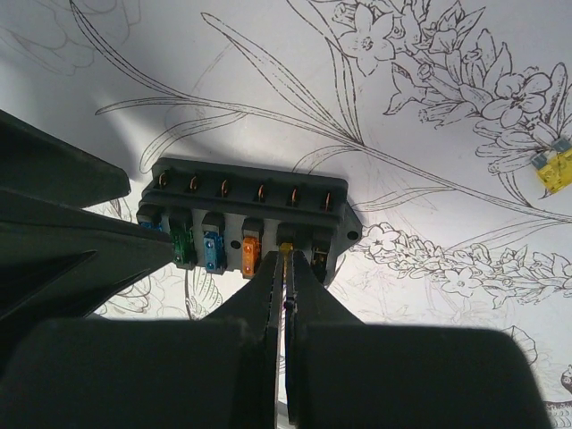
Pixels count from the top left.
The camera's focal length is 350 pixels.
**Question:** How far do the fingertips need to slide left or right to match up with the green fuse at [180, 218] in mm?
**Answer:** 42 millimeters to the left

**Question:** Looking at this photo, what's the depth of the green fuse at [180, 218] in mm?
**Answer:** Around 153 millimeters

**Question:** Operator question: is the thin yellow fuse at [552, 164] to the gripper's left in this view? Reply YES or NO.
**Answer:** NO

**Question:** What's the approach-axis offset to the thin yellow fuse at [552, 164] from the fingertips in mm?
**Answer:** Around 27 millimeters

